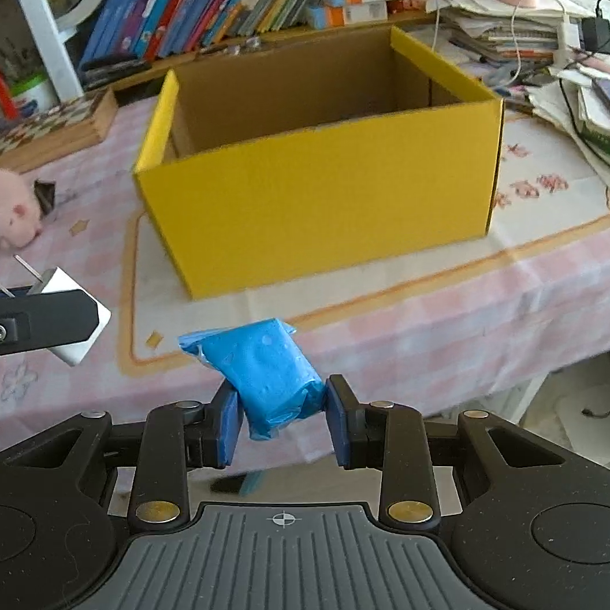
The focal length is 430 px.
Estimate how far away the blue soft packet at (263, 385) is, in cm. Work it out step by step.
Real span ≈ 3.5 cm
Edges: (232, 328), (285, 426)
Span in pixels = √((285 − 232)² + (426 − 328)²) = 111 px
Depth = focal length × real span / span in pixels = 430 × 3.5 / 111 = 13.6 cm
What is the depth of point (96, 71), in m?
0.670
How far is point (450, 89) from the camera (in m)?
0.293
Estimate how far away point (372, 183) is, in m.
0.266
